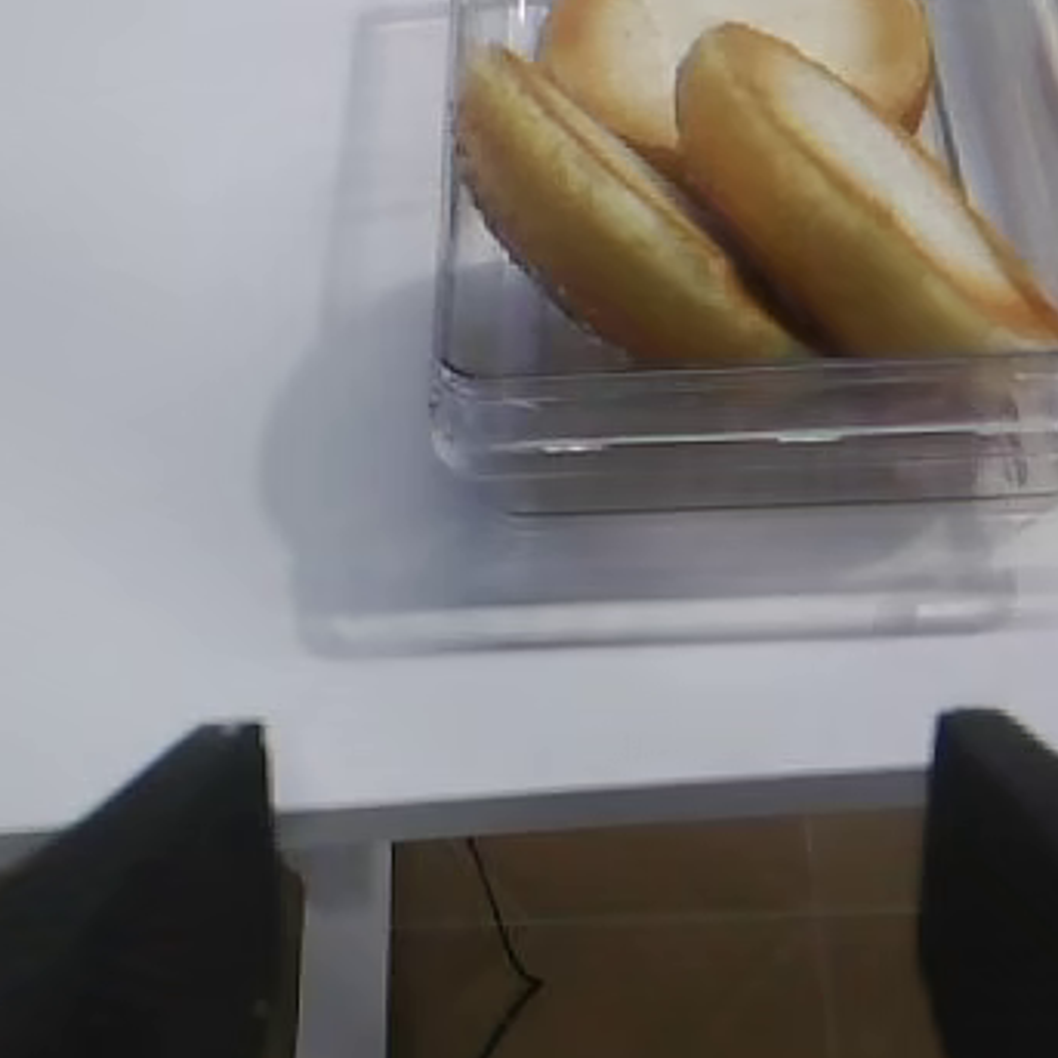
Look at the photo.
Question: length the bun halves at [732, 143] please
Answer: It measures roughly 8.0 cm.

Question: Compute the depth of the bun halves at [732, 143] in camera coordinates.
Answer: Its depth is about 28.7 cm.

